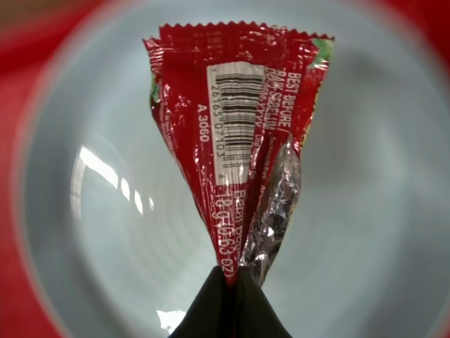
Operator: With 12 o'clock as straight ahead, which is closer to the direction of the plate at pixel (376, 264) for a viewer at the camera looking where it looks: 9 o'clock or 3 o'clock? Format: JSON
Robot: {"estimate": "3 o'clock"}
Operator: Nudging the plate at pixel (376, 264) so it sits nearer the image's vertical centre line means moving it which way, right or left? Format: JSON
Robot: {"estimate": "left"}
